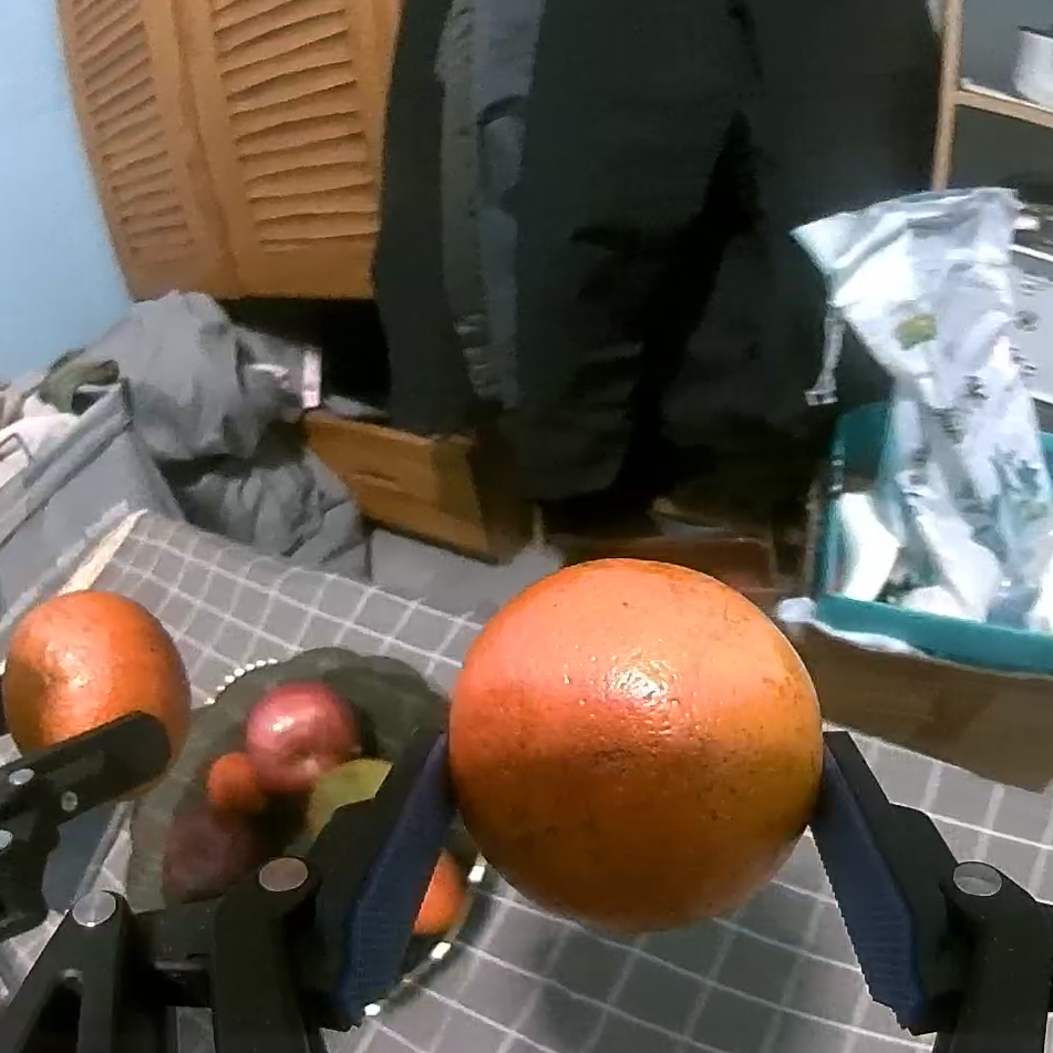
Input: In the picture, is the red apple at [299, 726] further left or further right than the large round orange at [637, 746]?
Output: Left
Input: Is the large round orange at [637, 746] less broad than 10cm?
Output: Yep
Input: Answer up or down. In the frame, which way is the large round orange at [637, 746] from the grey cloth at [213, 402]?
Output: Down
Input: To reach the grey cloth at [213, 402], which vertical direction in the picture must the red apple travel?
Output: Up
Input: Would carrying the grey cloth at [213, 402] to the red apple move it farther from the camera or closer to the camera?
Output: Closer
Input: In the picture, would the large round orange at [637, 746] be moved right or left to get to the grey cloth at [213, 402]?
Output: Left
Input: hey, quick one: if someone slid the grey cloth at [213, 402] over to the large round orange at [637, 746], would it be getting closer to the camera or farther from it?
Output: Closer
